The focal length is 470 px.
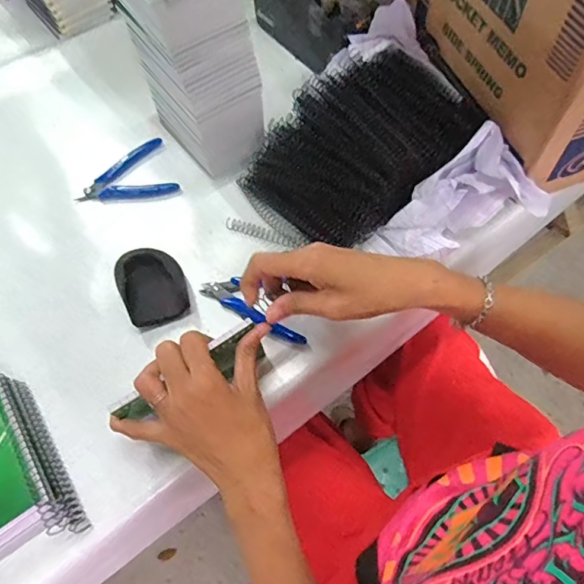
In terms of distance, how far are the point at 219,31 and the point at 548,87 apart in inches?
11.87

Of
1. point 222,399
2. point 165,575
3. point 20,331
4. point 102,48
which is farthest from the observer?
point 165,575

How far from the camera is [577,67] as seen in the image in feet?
1.260

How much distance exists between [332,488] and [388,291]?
34.0cm

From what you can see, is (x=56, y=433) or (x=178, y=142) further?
(x=178, y=142)

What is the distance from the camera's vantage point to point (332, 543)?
54.5cm

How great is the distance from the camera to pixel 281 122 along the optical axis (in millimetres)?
521

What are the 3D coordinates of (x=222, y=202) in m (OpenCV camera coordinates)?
(-0.080, -0.104, 0.541)

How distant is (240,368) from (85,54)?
1.773 ft

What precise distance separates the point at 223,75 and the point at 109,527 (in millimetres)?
422

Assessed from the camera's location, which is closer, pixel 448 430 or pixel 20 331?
pixel 20 331

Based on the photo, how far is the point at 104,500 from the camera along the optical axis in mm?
402

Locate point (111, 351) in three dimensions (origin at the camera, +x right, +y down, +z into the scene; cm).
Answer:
(-18.1, 5.9, 47.1)

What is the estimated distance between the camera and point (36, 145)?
59.4 cm

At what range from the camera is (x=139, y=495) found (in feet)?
1.314

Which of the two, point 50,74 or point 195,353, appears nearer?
point 195,353

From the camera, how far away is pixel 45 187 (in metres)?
0.562

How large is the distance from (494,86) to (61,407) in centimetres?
53.7

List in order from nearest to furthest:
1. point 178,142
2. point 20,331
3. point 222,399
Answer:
point 222,399 < point 20,331 < point 178,142

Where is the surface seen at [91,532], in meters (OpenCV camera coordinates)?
(-0.167, 0.199, 0.391)

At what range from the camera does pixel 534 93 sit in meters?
0.437

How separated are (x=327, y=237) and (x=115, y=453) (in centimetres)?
28.7

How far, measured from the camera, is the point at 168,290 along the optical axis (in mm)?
478
